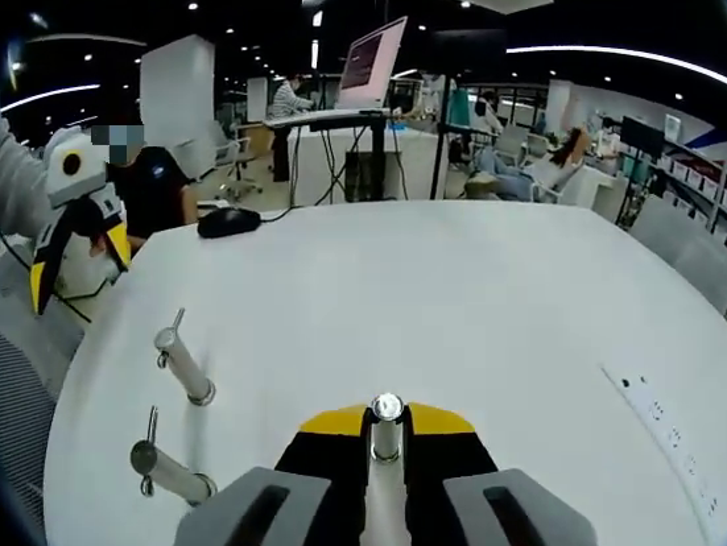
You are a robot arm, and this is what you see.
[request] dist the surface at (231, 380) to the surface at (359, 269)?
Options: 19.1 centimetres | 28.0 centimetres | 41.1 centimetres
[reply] 19.1 centimetres
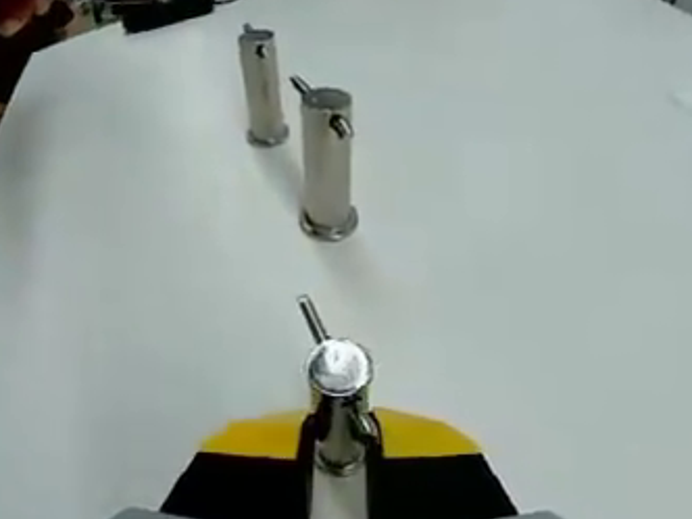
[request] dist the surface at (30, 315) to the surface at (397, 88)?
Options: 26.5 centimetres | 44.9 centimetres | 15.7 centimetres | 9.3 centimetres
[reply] 26.5 centimetres
